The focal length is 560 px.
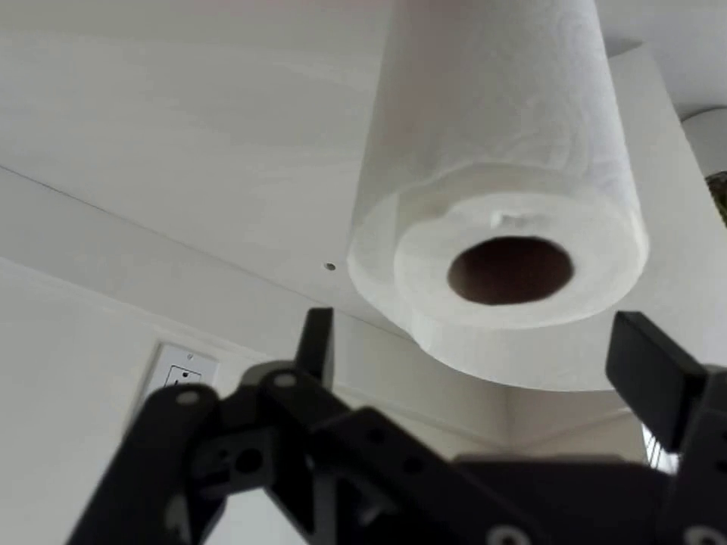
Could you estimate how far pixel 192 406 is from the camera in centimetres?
10.7

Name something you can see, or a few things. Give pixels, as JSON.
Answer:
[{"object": "paper roll", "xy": [496, 107]}]

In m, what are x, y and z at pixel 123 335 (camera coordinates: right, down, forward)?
(-0.256, 0.068, 0.595)

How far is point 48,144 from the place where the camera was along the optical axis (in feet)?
1.83

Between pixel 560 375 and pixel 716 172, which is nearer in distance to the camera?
pixel 560 375

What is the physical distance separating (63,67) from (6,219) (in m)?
0.19

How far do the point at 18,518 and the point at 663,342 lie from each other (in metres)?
0.55

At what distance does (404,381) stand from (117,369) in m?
0.37

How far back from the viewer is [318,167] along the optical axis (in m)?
0.54

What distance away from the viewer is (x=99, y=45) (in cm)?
46.2

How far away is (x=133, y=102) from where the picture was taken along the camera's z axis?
503mm

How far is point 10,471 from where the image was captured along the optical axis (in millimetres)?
499

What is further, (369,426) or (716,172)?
(716,172)

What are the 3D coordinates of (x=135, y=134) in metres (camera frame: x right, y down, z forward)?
(-0.218, -0.133, 0.535)

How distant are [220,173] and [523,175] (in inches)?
17.75

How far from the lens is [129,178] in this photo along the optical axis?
585mm

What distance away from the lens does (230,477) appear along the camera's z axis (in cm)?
11.4

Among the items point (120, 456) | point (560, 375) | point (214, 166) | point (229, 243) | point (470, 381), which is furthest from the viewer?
point (470, 381)
